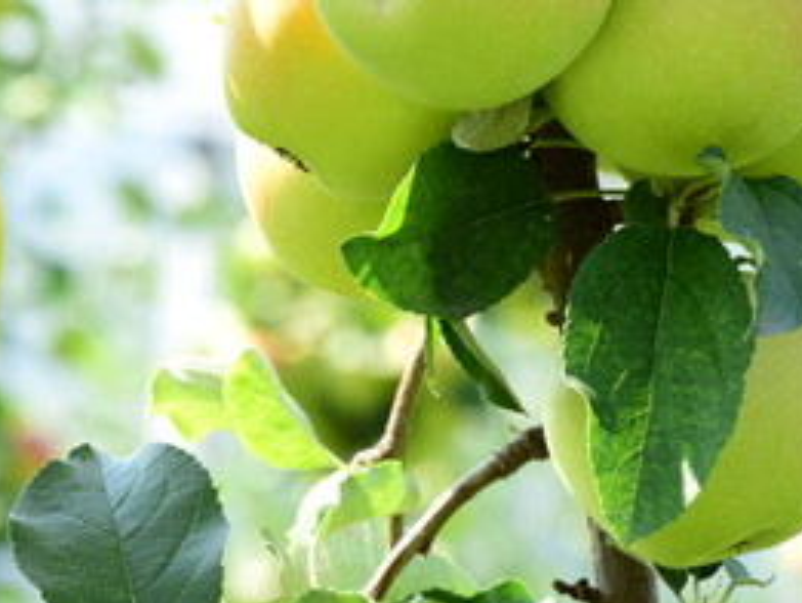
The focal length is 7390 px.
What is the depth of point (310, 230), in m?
1.432
